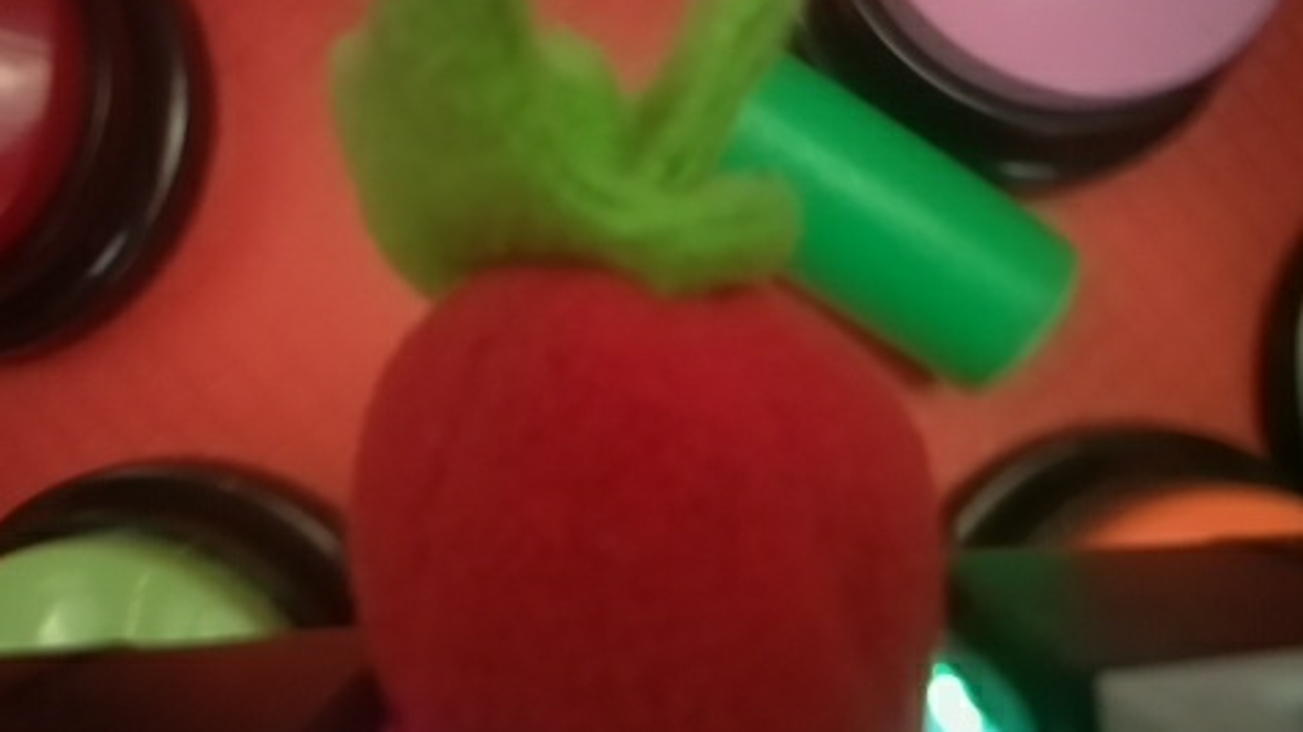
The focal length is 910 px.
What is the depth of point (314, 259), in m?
0.156
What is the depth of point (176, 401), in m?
0.155
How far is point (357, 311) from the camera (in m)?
0.156
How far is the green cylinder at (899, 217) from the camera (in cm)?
13.7
